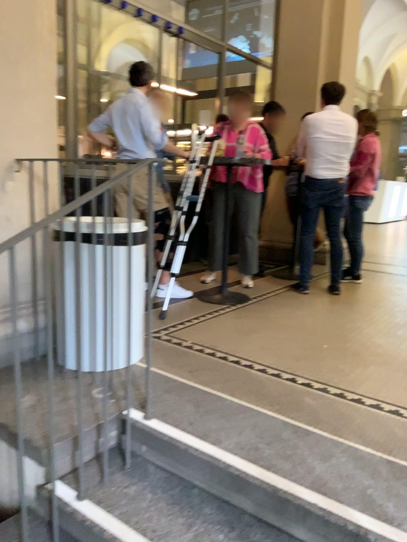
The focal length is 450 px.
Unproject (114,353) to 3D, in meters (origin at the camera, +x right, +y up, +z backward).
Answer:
(-0.44, -0.41, -2.21)

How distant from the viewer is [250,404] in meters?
1.93

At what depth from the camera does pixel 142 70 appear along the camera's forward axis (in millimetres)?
3500

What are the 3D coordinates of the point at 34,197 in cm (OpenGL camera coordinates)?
(-88, 37, -234)

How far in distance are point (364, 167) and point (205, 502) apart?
11.9 feet

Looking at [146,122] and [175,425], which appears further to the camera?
[146,122]

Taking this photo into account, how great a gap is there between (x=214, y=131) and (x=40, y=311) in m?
2.60

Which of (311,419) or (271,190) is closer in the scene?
(311,419)

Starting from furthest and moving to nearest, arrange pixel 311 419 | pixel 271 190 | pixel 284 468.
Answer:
1. pixel 271 190
2. pixel 311 419
3. pixel 284 468

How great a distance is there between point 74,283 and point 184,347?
771mm

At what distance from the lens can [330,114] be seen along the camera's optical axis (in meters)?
3.78

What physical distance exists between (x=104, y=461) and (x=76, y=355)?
1.84ft

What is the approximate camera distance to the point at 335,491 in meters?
1.40

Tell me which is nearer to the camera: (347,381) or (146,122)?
(347,381)

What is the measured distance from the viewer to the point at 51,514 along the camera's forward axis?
162 cm

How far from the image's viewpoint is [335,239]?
4.14m

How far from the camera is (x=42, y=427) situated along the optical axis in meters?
1.72

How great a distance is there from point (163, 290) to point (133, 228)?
1.27 metres

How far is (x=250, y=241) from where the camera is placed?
163 inches

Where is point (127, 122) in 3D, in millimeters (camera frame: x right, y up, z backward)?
(-577, 1097, -3396)

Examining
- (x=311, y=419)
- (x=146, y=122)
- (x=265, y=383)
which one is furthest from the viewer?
(x=146, y=122)

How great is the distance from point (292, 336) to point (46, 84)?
1983 millimetres

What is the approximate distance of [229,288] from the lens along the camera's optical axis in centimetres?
400
